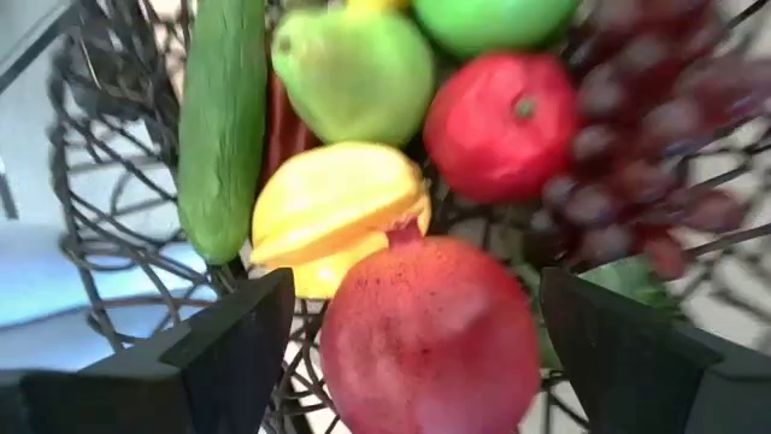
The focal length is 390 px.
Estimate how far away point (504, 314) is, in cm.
11.3
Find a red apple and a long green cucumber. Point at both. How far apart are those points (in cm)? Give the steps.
Red apple: at (500, 121), depth ≈ 14.9 cm
Long green cucumber: at (223, 121), depth ≈ 18.9 cm
Gap in the image plane ≈ 12.3 cm
Depth gap = 18.9 - 14.9 = 4.0 cm
Distance = √(gap in the image plane² + depth gap²) = √(12.3² + 4.0²) = 12.9 cm
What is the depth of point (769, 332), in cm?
16.8
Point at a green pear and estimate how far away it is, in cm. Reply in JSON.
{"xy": [355, 72], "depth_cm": 16.2}
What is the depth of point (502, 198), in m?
0.165
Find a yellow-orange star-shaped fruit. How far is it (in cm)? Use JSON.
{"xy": [331, 206], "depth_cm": 16.4}
